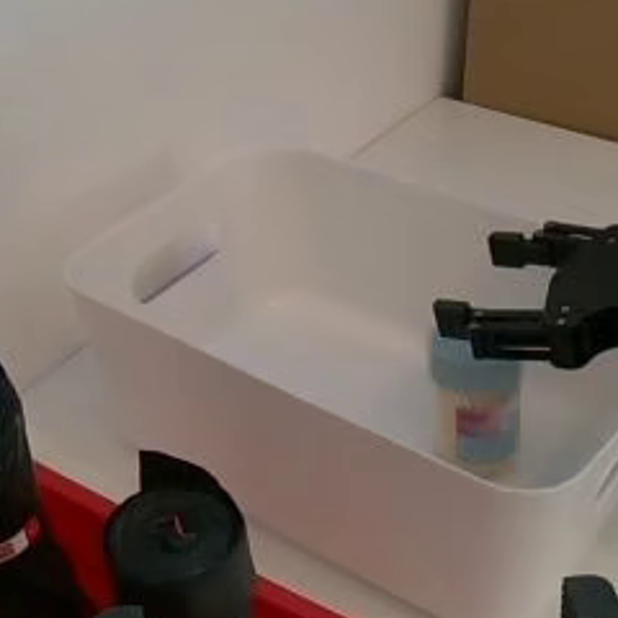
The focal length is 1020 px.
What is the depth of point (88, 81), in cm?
60.6
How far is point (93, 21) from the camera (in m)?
0.59
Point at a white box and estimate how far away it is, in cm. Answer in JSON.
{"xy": [253, 307], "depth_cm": 68.6}
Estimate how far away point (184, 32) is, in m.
0.66
